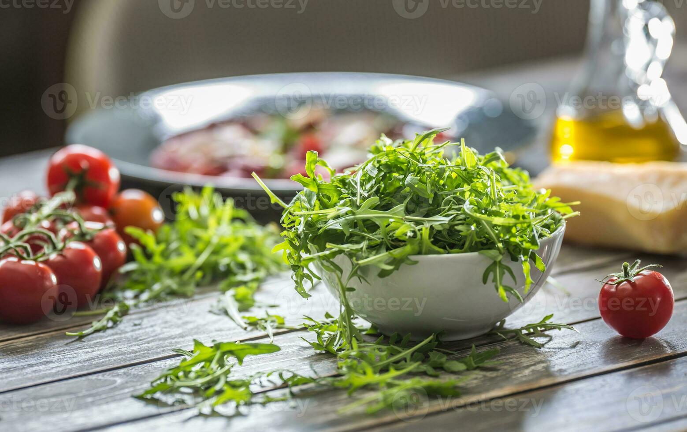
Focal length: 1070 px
How far away from the viewer does the surface at (324, 201) sit, in m? Leave out the unit.
0.500
Judging by depth only, is the orange cherry tomato at (136, 212) nearer to the viewer than the white ceramic bowl at (440, 292)? Answer yes or no.
No.
Taking depth into account, what's the distance between the white ceramic bowl at (440, 292) and the orange cherry tomato at (136, 212), in m? Leave out the unit.
0.240
Checking: how far is the pile of arugula in bowl at (416, 211) from my camera right now, in m? Leave out the unit.
0.484
The surface at (171, 348) or the surface at (432, 99), farther from camera?
surface at (432, 99)
Say whether the cherry tomato on vine at (636, 301) is located less than 0.2 meters from the camera that shot this. Answer yes or no.
No.
distance the cherry tomato on vine at (636, 301) and the pile of arugula in bowl at (416, 211)
(Unit: m) Leave out the unit.
0.112
Tell me the distance from the viewpoint to the surface at (35, 268). (Unit: m) Leave out the unit.
0.546
